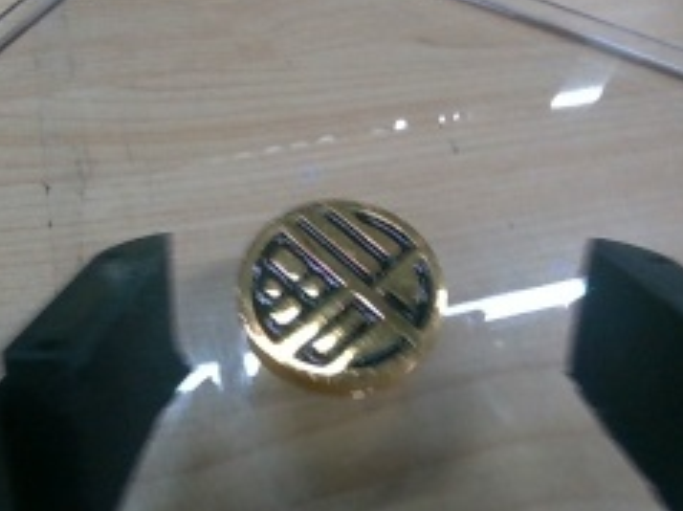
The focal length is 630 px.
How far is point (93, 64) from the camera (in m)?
0.17
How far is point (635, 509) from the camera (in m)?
0.11
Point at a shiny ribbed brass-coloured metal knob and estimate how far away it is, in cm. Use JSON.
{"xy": [342, 288], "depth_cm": 9.9}
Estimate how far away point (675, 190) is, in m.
0.15
